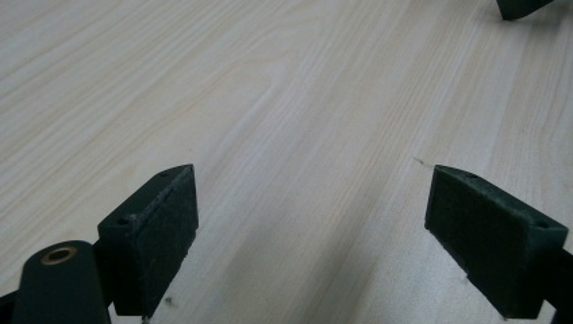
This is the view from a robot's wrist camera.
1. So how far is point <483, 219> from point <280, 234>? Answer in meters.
That's roughly 0.080 meters.
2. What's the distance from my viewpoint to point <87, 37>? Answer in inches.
Roughly 7.7 inches from the viewpoint.
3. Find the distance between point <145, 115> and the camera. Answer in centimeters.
It's roughly 16.3 centimeters from the lens.
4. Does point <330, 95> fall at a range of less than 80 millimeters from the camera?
no
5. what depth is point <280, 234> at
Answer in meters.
About 0.132 meters from the camera.
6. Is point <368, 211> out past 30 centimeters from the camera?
no
